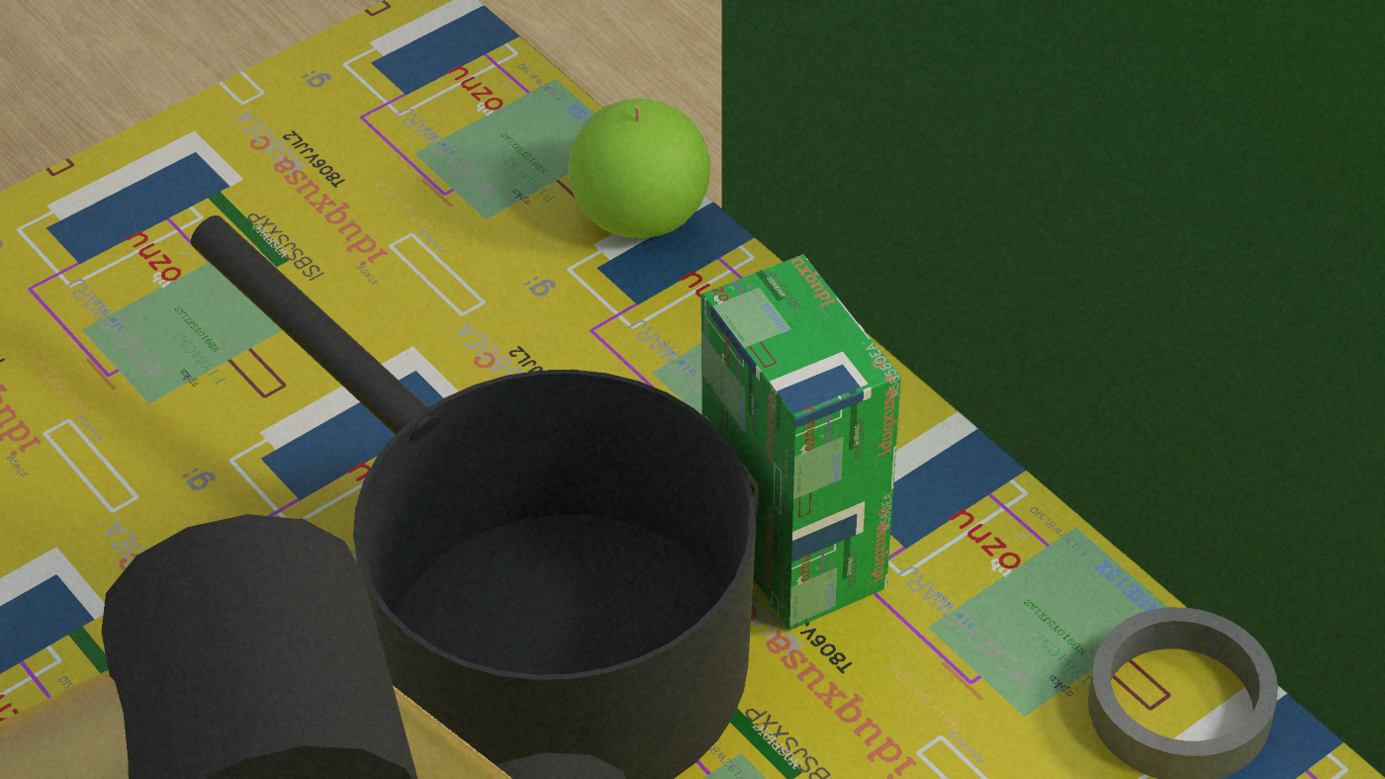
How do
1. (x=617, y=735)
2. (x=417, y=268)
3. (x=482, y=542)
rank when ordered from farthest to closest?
(x=417, y=268), (x=482, y=542), (x=617, y=735)

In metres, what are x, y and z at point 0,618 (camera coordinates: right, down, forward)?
(-0.369, 0.122, 1.533)

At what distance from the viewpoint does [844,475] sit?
1.449 m

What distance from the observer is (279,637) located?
1042mm

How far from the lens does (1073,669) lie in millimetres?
1504

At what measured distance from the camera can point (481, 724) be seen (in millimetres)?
1400

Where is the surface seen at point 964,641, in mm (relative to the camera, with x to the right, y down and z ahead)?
(143, 133, 1517)

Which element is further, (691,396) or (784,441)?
(691,396)

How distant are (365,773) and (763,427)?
455 millimetres

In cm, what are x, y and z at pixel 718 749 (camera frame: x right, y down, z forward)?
(1.3, 18.5, 147.2)

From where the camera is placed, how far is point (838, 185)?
6.938 feet

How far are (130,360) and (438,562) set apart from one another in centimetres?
24.2

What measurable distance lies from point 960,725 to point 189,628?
0.545m

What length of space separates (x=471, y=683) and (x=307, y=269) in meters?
0.412

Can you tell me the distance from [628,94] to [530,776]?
2.013 meters

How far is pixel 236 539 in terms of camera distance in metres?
1.073

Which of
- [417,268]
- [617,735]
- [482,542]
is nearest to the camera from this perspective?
[617,735]

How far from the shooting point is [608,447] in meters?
1.529

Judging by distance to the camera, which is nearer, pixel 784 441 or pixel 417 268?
pixel 784 441

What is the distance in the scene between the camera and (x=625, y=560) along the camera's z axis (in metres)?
1.551

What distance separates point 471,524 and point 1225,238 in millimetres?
522

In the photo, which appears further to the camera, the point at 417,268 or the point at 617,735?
the point at 417,268

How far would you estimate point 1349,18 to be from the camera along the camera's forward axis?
1.578m
